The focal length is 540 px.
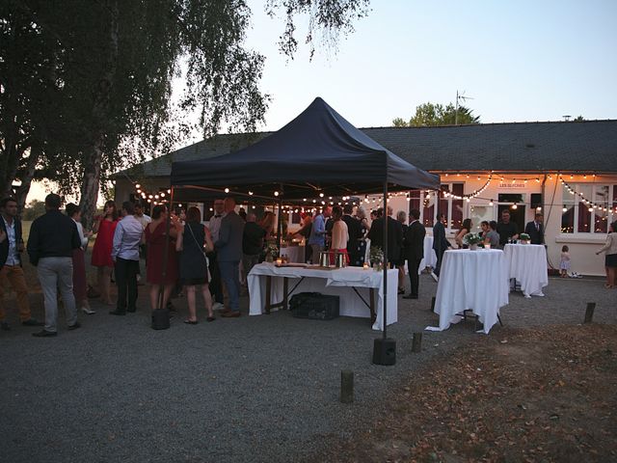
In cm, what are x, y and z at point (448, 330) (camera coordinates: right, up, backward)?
(211, -149, -813)

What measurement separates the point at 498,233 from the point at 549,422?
400 inches

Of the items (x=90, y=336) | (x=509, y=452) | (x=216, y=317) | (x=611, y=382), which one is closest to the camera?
(x=509, y=452)

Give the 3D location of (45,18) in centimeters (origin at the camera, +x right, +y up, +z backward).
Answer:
(-496, 401, -1021)

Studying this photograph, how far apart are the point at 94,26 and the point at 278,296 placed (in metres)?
6.52

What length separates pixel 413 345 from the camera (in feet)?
22.2

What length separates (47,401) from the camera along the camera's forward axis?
471cm

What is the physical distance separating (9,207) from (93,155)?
3976mm

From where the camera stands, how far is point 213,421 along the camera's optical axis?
4.35m

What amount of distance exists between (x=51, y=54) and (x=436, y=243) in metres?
9.49

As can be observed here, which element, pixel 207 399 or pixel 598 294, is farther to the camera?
pixel 598 294

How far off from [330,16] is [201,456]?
37.9 ft

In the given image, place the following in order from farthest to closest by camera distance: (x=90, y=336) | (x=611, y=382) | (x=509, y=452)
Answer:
(x=90, y=336) → (x=611, y=382) → (x=509, y=452)

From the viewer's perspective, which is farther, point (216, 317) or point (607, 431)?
point (216, 317)

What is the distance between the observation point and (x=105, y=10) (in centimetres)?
1067

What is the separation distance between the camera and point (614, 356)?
6770 millimetres

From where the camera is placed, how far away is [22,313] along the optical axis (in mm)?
7793

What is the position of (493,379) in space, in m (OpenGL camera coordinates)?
(1.95, -1.56, -5.72)

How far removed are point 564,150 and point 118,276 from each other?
17.1 metres

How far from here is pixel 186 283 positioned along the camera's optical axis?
26.4 ft

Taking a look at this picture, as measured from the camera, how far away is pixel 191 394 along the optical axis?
4.98 meters

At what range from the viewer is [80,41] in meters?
10.7

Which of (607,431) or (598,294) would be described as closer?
(607,431)
